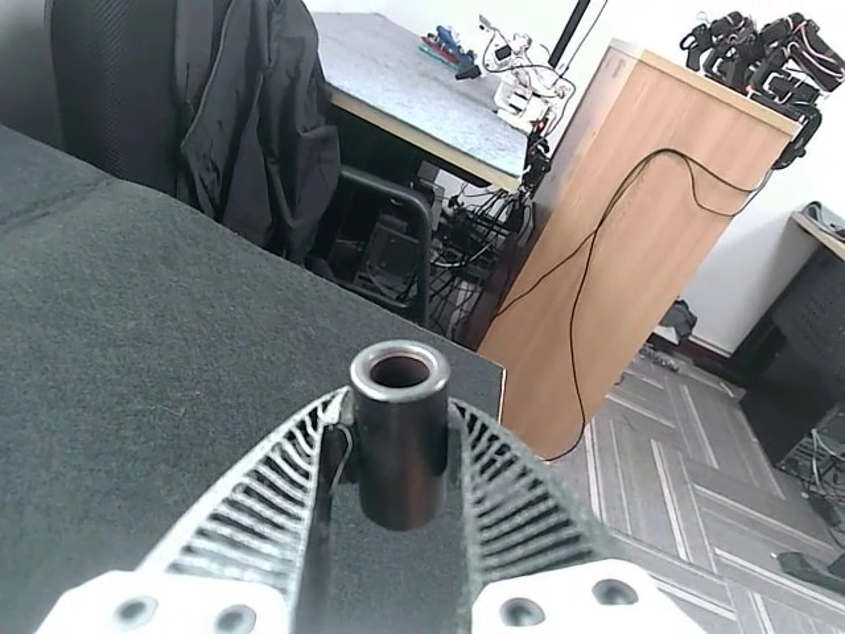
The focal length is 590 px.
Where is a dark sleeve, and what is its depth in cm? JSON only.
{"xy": [399, 437], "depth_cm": 11.5}
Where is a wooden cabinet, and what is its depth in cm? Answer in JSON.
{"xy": [634, 223], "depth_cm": 136.2}
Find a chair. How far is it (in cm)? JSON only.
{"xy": [112, 99], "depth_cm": 59.3}
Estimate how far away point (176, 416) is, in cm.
27.3
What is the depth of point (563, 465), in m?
1.87
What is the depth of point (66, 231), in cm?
34.8
